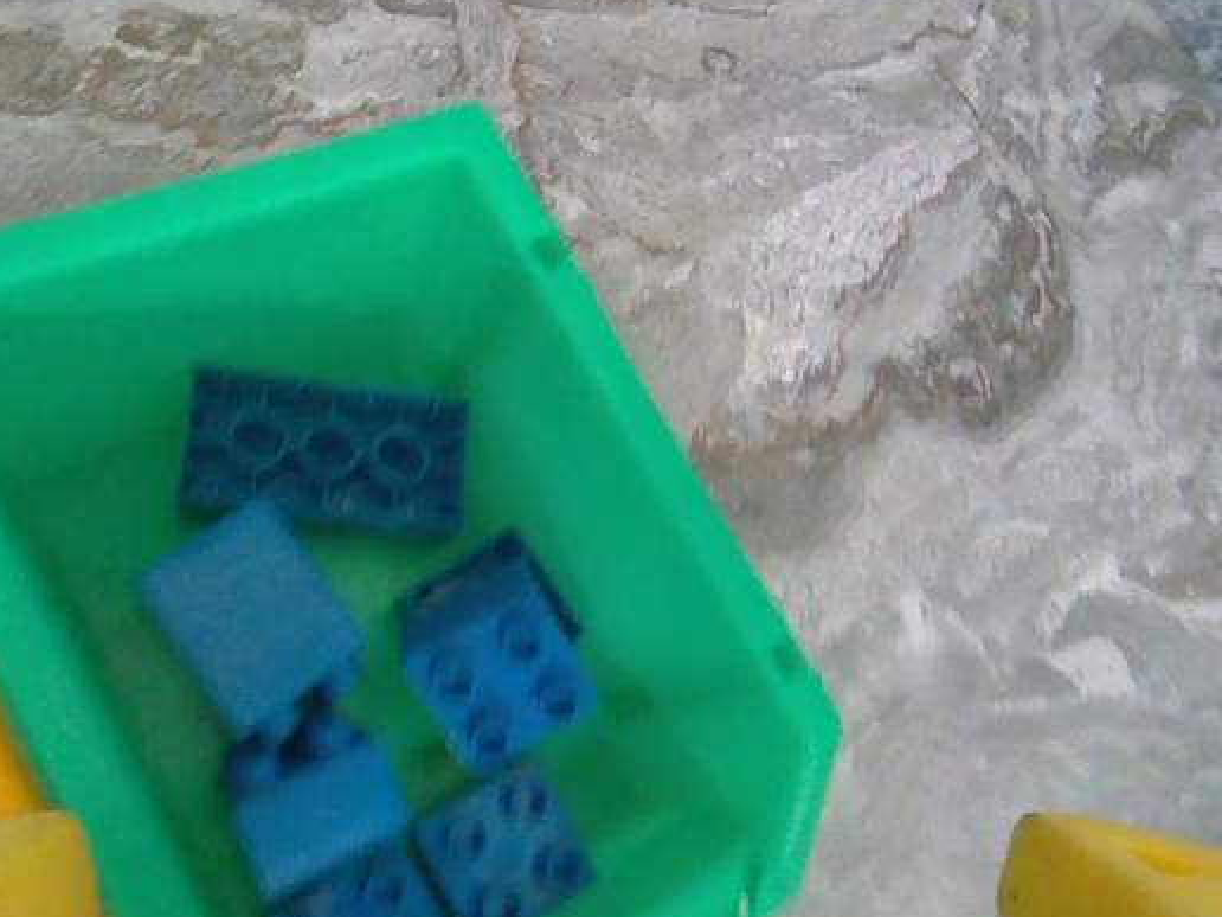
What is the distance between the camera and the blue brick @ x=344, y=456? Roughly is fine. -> About 21 centimetres
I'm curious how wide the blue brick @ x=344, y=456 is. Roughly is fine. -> About 3 centimetres
